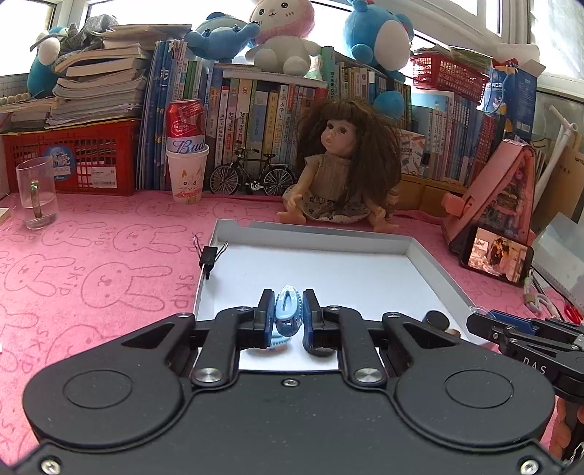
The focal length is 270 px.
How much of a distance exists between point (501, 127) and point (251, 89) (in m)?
0.677

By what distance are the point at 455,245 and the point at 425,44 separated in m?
0.597

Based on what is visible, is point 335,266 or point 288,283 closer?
point 288,283

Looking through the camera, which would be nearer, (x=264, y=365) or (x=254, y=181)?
(x=264, y=365)

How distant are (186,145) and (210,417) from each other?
435 mm

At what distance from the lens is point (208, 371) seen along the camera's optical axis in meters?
0.060

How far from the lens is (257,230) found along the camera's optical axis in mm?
369

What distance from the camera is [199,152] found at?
1.401 feet

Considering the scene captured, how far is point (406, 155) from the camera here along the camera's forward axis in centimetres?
55.8

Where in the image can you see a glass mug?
(36,193)

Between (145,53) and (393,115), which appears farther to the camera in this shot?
(393,115)

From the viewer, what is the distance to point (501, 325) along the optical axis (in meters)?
0.189

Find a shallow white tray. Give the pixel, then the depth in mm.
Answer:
[329, 270], 348 mm

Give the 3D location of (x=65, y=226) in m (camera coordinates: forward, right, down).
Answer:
(0.325, -0.358, -0.006)

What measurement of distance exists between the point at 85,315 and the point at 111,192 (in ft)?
1.114

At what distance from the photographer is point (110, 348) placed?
2.39 inches

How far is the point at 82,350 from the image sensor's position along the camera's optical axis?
0.551 feet

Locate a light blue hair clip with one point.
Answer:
[288, 315]

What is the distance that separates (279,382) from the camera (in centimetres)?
5.8

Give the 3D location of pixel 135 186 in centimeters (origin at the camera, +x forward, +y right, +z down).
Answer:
(48.6, -31.5, -8.9)
